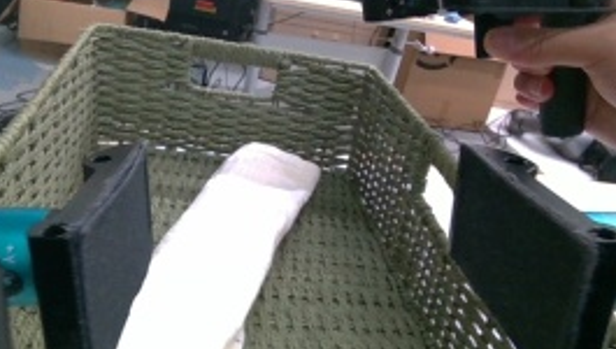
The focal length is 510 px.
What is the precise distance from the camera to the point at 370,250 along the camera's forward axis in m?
0.42

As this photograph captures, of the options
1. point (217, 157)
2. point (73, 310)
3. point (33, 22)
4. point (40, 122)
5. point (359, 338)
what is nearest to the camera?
point (73, 310)

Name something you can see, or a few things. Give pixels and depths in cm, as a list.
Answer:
- cloth (210, 282): 31.6 cm

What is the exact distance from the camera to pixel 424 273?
1.149ft

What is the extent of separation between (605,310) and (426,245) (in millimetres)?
278

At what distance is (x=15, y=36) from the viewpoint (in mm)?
2598

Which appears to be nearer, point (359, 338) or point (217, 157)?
point (359, 338)

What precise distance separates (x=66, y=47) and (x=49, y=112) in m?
2.49

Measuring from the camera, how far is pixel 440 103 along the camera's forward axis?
269.1 cm

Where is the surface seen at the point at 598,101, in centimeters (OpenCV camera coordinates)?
(16.6, -4.3, 30.7)

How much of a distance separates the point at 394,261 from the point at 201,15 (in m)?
2.65

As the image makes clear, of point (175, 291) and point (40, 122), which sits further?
point (175, 291)

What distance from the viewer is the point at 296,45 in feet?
6.81

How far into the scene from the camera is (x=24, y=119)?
24.3 centimetres

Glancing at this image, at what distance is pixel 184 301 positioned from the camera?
11.67 inches

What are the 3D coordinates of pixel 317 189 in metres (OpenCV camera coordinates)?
(0.007, 0.014, 0.476)

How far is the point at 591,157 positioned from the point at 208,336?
265.3 cm

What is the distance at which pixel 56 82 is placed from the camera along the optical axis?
0.974ft
